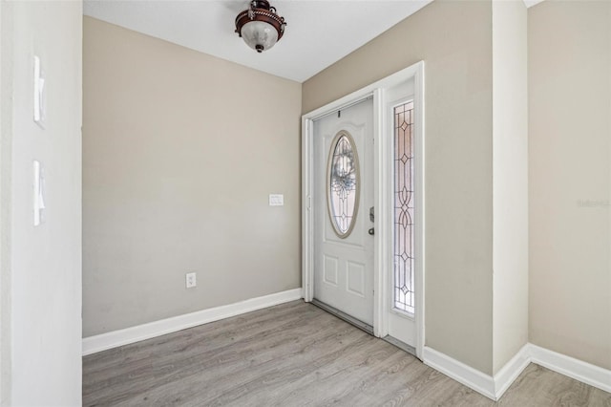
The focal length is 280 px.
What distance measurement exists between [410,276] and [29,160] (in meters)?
2.31

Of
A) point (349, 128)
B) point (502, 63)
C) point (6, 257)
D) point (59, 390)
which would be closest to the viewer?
point (6, 257)

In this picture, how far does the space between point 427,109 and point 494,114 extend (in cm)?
44

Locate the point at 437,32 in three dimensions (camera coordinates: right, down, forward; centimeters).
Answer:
(93, -120, 199)

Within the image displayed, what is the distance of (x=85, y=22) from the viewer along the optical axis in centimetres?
216

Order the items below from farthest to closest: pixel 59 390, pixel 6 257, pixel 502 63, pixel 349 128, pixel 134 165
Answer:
pixel 349 128, pixel 134 165, pixel 502 63, pixel 59 390, pixel 6 257

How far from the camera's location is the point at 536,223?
2068 mm

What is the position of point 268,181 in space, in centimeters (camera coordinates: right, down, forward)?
(-41, -25, 312)

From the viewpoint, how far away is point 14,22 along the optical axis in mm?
387

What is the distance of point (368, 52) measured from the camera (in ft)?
8.29

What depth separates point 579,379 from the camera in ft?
6.09

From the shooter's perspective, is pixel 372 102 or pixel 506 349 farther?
pixel 372 102

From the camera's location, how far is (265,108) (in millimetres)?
3104

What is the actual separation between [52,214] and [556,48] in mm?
2892

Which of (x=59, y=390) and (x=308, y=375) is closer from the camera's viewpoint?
(x=59, y=390)

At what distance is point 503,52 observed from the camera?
181 centimetres

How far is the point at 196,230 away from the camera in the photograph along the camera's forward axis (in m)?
2.68

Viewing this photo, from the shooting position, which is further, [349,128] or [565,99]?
[349,128]

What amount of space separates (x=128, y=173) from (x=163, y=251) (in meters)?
0.73

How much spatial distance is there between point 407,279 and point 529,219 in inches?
39.0

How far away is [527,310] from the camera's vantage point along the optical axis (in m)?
2.11

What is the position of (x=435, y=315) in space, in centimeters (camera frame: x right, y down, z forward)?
(92, 79, 200)

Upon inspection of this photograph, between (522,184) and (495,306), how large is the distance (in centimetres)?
91
